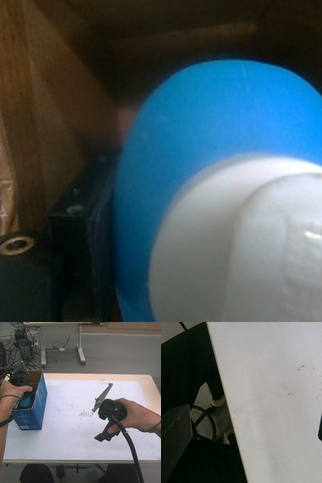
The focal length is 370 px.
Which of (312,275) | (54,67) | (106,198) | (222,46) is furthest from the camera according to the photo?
(222,46)

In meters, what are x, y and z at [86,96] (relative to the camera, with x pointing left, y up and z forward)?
(0.030, 0.027, 0.153)

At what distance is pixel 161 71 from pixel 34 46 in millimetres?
139

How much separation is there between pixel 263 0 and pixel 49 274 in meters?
0.163

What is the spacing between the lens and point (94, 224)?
7.3cm

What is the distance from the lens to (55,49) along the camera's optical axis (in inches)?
4.80

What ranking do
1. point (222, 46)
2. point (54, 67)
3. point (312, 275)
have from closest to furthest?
point (312, 275) → point (54, 67) → point (222, 46)

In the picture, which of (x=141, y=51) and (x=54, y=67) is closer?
(x=54, y=67)

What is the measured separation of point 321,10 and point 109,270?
0.332ft

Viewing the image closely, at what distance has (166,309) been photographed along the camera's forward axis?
6.2 centimetres

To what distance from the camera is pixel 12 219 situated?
69mm

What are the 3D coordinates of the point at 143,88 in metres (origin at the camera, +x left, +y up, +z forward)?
(0.011, 0.048, 0.238)

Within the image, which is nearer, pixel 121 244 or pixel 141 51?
pixel 121 244

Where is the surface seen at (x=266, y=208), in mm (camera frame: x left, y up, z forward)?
(-16, -7, 55)

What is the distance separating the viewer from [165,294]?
0.062 meters

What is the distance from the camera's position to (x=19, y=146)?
0.087 m

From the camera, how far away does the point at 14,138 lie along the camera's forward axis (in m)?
0.085

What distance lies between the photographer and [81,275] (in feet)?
0.240

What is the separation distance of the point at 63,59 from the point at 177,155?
2.97 inches

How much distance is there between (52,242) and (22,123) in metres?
0.034

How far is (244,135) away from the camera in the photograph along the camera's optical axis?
0.227 feet

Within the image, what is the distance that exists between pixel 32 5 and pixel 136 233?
7.2 cm
